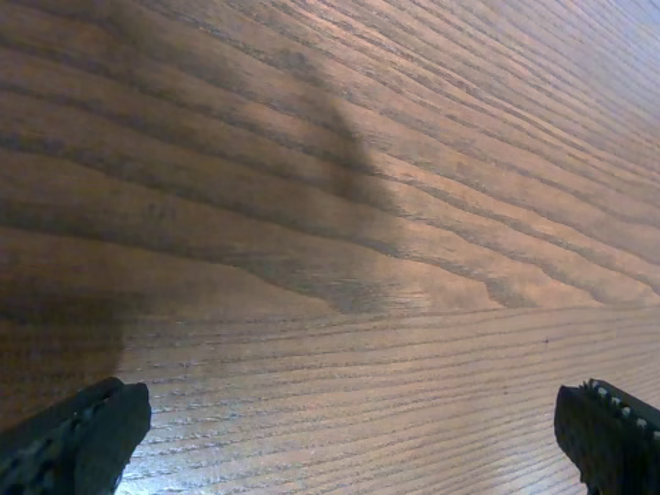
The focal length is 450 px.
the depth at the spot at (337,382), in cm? 14.6 cm
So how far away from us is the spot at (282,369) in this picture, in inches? 5.3 in
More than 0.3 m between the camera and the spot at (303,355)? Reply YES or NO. NO
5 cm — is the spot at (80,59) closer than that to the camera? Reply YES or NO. NO
